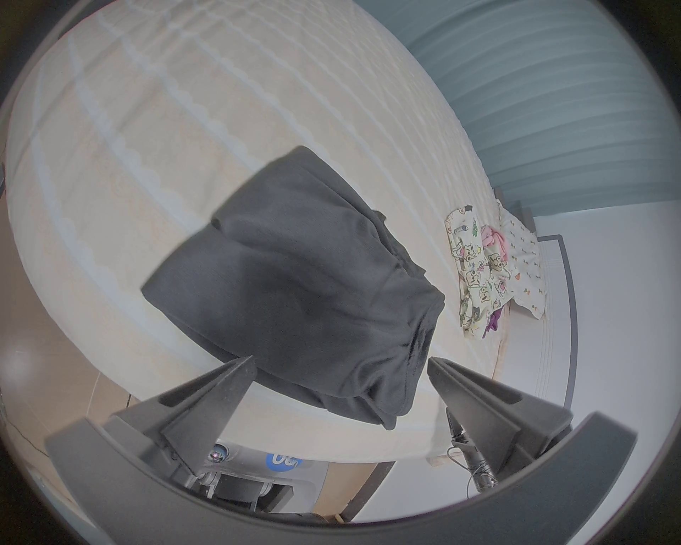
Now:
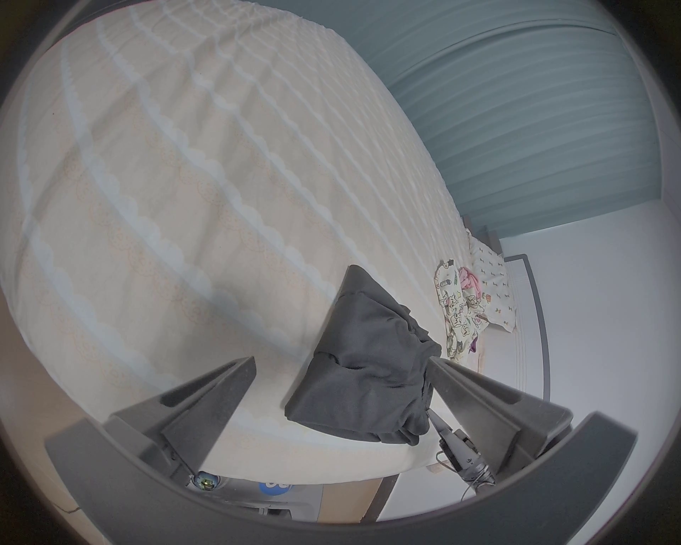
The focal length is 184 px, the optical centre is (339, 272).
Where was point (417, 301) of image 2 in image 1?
[416, 235]
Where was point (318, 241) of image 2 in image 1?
[254, 118]
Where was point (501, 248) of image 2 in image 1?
[535, 227]
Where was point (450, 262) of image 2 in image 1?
[468, 207]
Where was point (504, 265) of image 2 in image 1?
[537, 244]
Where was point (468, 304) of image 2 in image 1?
[491, 266]
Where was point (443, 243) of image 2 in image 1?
[462, 192]
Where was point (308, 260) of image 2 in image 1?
[234, 132]
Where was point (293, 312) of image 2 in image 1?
[196, 177]
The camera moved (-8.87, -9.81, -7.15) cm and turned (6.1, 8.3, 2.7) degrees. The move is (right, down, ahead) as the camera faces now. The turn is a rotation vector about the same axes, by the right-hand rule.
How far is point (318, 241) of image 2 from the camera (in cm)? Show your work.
Match in image 1: (254, 118)
Lens distortion: too large to triangulate
Estimated depth ≈ 21.4 cm
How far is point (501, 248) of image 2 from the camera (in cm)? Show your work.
Match in image 1: (535, 227)
Lens distortion: too large to triangulate
Estimated depth ≈ 134.8 cm
